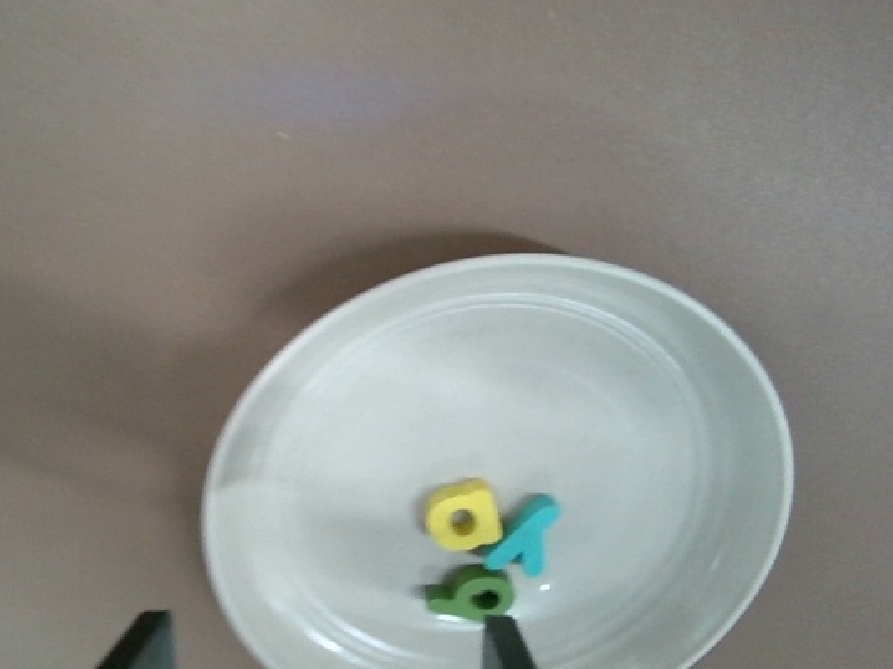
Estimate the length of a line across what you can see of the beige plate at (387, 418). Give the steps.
Physical size ~ 19.5 cm
Opposite edges: (205, 565), (786, 425)
Size in the image = sqrt((786 - 205)**2 + (565 - 425)**2) = 598 px
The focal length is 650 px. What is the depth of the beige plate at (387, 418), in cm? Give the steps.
Depth = focal length * physical size / size in the image = 650 * 19.5 / 598 = 21.2 cm
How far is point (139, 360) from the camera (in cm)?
21.9
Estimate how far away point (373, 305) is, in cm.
18.9
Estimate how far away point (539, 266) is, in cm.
18.6
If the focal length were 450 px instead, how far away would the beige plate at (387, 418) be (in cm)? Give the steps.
Depth = focal length * physical size / size in the image = 450 * 19.5 / 598 = 14.7 cm
